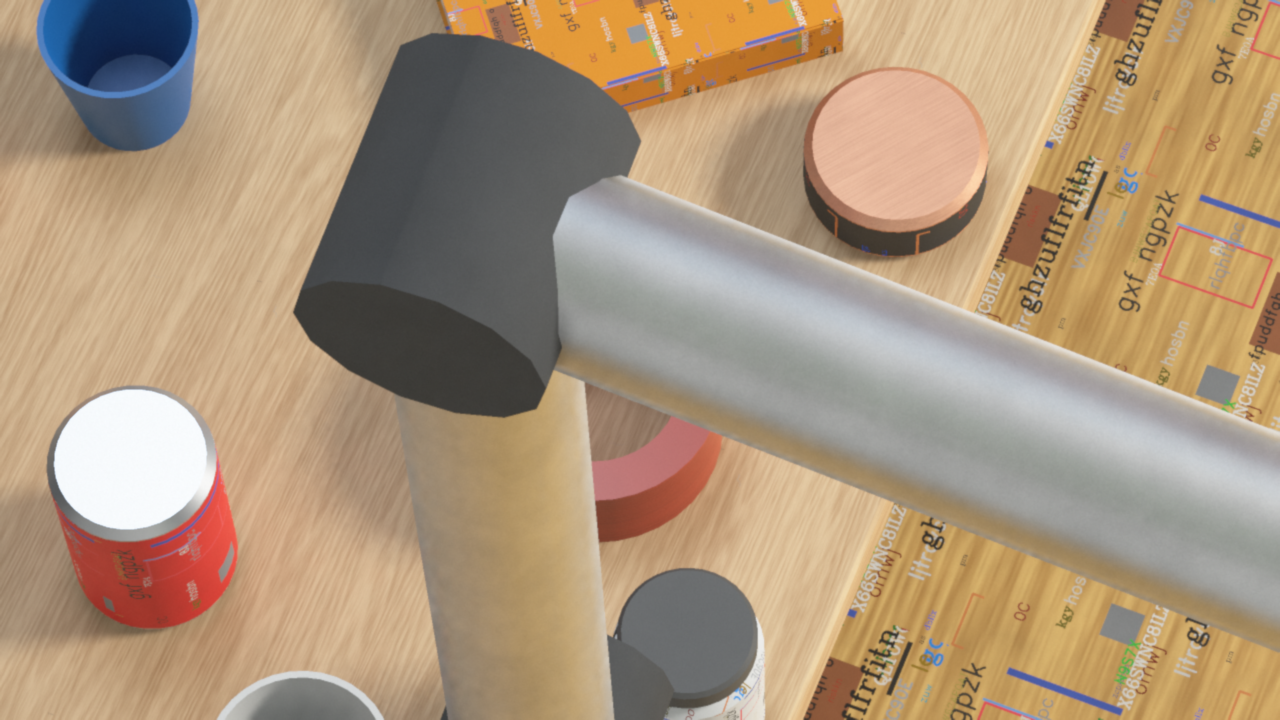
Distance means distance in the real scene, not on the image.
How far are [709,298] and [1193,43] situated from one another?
5.997 ft

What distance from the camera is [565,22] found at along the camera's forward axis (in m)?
2.509

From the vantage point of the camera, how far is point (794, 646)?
2.409 metres

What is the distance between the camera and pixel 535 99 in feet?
5.670

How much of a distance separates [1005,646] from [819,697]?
4.73 inches

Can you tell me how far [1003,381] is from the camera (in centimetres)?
172.9

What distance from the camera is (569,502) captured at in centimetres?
191.0

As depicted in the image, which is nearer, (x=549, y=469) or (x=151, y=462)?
(x=549, y=469)

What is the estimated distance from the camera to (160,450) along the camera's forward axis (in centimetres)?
233.6

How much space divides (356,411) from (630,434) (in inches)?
4.96

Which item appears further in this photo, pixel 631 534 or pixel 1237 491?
pixel 631 534

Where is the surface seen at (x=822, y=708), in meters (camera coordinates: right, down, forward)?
(0.113, 0.215, 3.322)

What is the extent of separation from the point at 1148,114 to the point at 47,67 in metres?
1.127

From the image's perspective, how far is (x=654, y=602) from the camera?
2309mm

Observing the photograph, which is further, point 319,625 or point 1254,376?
point 1254,376

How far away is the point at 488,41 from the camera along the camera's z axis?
1735 mm

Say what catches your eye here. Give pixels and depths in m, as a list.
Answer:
- cup (123,65): 2.536 m

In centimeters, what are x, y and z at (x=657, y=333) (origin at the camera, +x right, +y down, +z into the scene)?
(0.6, -0.8, 172.5)
